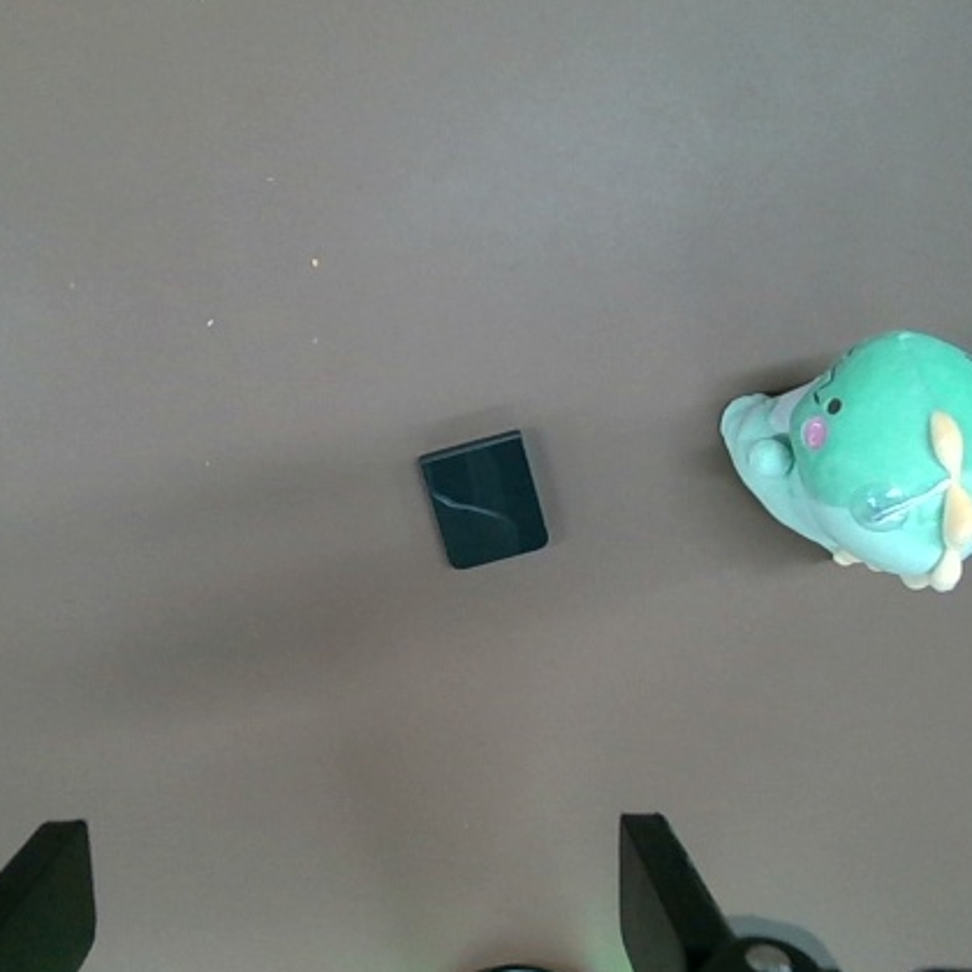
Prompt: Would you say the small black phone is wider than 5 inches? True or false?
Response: false

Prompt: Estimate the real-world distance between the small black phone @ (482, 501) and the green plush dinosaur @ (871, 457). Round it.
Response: Best guess: 10 inches.

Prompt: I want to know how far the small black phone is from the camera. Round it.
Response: That's 24 inches.

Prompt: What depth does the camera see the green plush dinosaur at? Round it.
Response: I'd estimate 17 inches.

